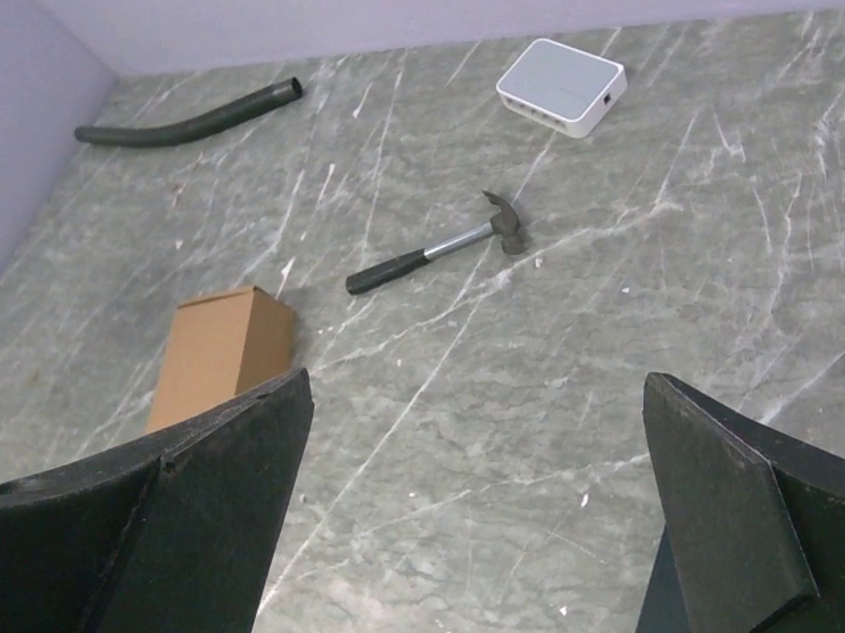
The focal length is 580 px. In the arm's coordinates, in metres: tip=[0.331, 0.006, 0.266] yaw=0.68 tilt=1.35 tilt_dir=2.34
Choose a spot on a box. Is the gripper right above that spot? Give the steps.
Box: pixel (230, 348)
Spot straight below the gripper: (637, 512)
Error right in the image ≈ -0.317 m
Error up in the image ≈ 0.138 m
Image right, in the arm's axes = (cos(yaw), sin(yaw)) = (cos(0.68), sin(0.68)) = (0.778, 0.629)
Image up, in the arm's axes = (-sin(yaw), cos(yaw)) = (-0.629, 0.778)
Move = error right × image right + error up × image up = -0.317 × (0.778, 0.629) + 0.138 × (-0.629, 0.778) = (-0.333, -0.092) m
Goal = tip + move = (0.331, 0.006) + (-0.333, -0.092) = (-0.002, -0.086) m
Distance to move = √((-0.333)² + (-0.092)²) = 0.345 m
Lined up (within 0.02 m)? 0.345 ≥ 0.02, so no
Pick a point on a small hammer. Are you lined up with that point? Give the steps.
Small hammer: pixel (503, 224)
Spot straight below the gripper: (637, 512)
Error right in the image ≈ -0.085 m
Error up in the image ≈ 0.228 m
Image right, in the arm's axes = (cos(yaw), sin(yaw)) = (cos(0.68), sin(0.68)) = (0.778, 0.629)
Image up, in the arm's axes = (-sin(yaw), cos(yaw)) = (-0.629, 0.778)
Move = error right × image right + error up × image up = -0.085 × (0.778, 0.629) + 0.228 × (-0.629, 0.778) = (-0.210, 0.124) m
Goal = tip + move = (0.331, 0.006) + (-0.210, 0.124) = (0.121, 0.130) m
Distance to move = √((-0.210)² + 0.124²) = 0.244 m
Lined up (within 0.02 m)? 0.244 ≥ 0.02, so no
